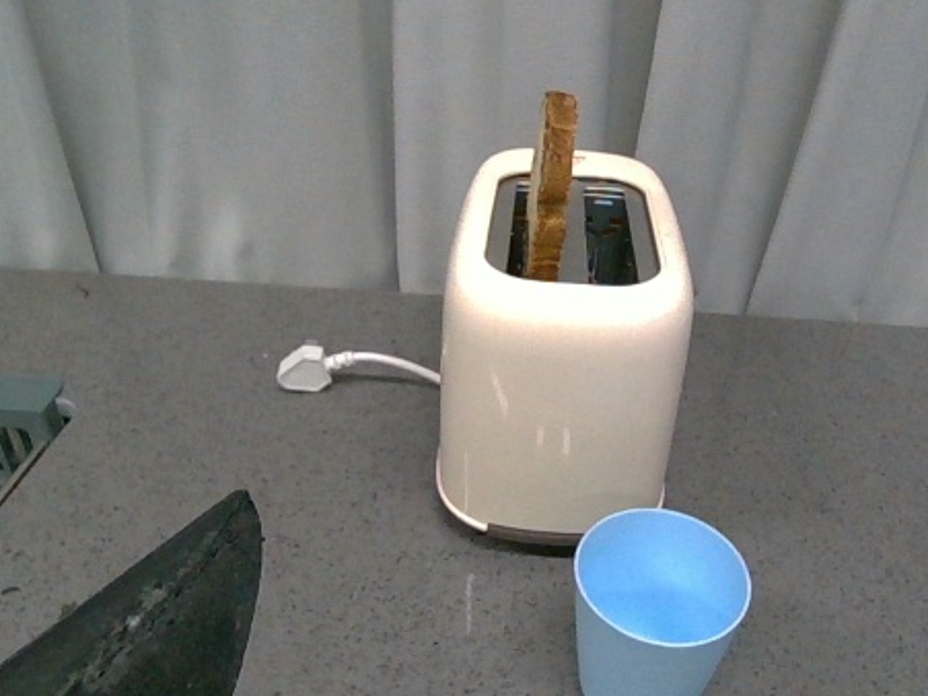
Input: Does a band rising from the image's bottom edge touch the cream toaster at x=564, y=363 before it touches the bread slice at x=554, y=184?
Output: yes
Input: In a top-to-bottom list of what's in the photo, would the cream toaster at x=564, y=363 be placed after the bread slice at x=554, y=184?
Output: yes
